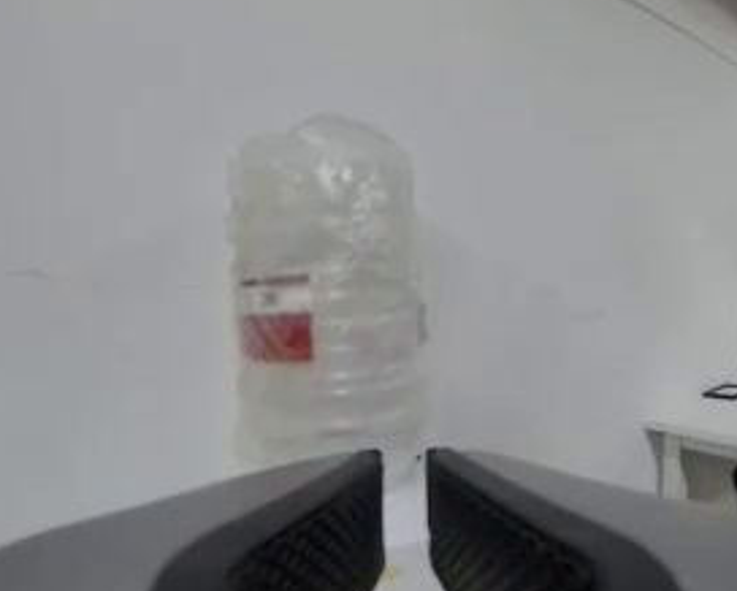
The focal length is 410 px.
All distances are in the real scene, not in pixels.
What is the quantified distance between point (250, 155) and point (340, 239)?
0.150m

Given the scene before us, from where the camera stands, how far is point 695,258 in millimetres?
1016

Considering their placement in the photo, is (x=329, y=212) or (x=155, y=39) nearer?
(x=329, y=212)

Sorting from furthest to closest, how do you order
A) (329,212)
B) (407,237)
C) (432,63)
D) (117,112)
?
(432,63)
(117,112)
(407,237)
(329,212)

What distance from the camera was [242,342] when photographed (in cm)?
52.1

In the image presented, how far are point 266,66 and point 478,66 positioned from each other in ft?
1.538

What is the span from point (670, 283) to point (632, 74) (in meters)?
0.633

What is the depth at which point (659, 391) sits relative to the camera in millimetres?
943

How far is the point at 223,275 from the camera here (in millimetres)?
660

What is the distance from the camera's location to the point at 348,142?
472 mm

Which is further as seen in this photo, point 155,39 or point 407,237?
point 155,39

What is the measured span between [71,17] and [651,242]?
142.7 centimetres

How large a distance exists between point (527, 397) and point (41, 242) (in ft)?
3.091

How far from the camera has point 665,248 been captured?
975 mm

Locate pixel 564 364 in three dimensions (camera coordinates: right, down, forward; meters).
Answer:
(0.431, 0.159, 0.853)

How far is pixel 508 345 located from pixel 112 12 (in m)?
1.016

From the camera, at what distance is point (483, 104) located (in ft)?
2.692

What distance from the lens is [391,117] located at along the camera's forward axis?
0.757m

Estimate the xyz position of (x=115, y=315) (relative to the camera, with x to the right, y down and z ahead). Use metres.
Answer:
(-0.405, 0.038, 0.610)

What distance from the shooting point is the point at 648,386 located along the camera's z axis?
3.056 feet

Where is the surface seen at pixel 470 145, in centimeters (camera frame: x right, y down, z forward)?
(21.1, -31.3, 80.5)

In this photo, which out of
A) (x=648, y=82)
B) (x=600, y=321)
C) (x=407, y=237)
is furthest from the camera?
(x=648, y=82)

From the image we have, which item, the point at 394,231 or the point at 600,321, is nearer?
the point at 394,231
